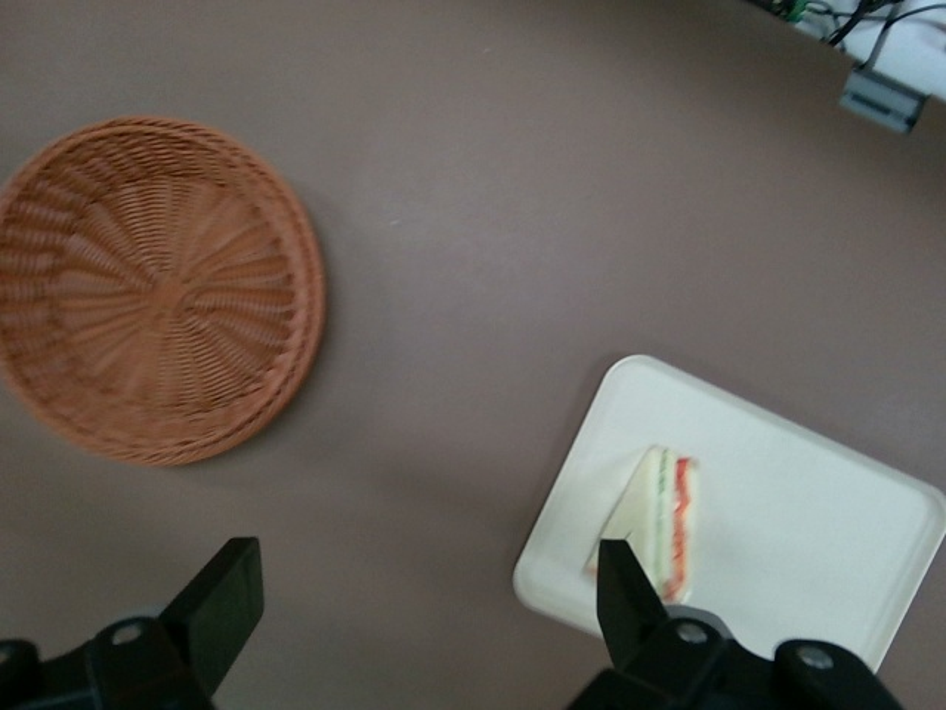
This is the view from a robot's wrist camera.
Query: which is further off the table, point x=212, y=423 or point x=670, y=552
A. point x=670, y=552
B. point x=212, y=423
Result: A. point x=670, y=552
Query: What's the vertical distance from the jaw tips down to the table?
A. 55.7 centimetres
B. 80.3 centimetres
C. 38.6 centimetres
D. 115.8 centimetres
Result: C. 38.6 centimetres
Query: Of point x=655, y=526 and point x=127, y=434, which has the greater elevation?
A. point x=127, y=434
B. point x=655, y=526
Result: B. point x=655, y=526
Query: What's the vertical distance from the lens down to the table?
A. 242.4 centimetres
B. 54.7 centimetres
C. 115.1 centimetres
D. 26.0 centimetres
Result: B. 54.7 centimetres
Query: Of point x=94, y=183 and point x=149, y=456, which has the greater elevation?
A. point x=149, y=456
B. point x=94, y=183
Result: A. point x=149, y=456
